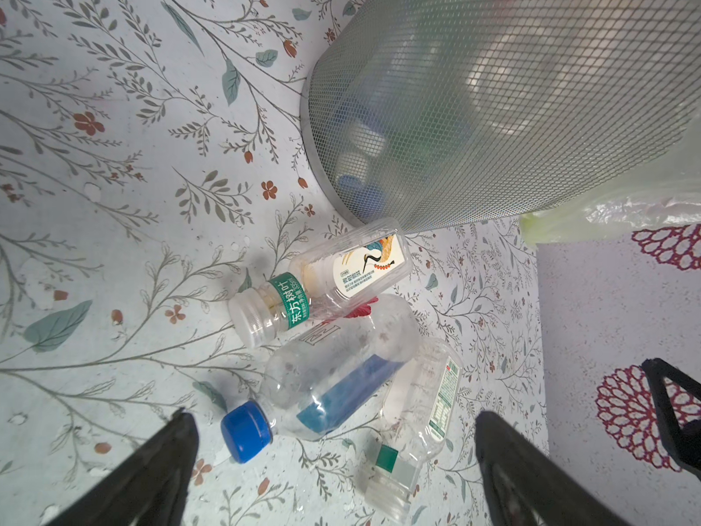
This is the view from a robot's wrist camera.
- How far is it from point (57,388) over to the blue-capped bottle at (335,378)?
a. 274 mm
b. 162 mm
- b.
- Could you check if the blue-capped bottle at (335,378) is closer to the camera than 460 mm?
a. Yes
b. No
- a.
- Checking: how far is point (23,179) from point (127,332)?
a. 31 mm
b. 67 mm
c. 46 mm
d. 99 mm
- d.
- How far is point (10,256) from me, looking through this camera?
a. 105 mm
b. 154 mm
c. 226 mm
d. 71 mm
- b.
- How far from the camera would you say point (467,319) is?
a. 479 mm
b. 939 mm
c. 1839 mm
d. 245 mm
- a.
